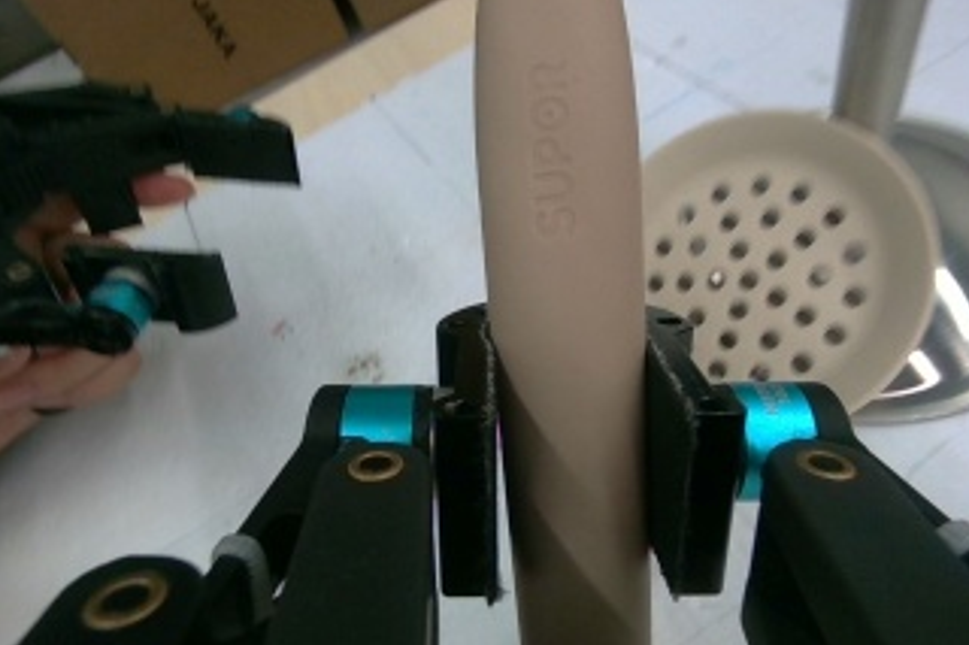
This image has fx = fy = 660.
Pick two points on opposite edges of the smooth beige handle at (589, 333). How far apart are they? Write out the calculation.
True size: about 2.0 cm
Edges: (496, 339), (644, 331)
Size in pixels = sqrt((644 - 496)^2 + (339 - 331)^2) = 148 px
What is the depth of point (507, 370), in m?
0.088
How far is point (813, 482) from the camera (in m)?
0.064
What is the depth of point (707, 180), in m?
0.222
